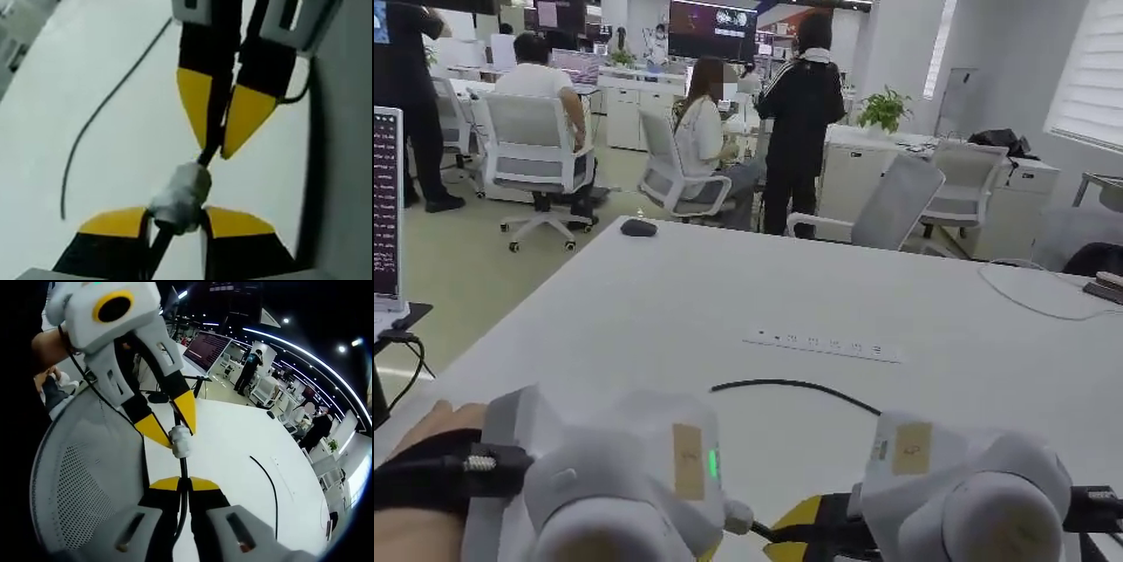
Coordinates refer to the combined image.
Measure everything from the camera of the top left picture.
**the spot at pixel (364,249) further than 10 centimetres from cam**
yep

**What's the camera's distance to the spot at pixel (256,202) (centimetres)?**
32.9 centimetres

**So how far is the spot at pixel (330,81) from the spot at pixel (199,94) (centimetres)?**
26.6 centimetres

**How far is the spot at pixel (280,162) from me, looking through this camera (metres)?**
0.333 metres

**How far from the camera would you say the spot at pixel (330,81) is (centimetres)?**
32.3 centimetres

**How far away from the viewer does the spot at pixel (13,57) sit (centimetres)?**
256.3 centimetres

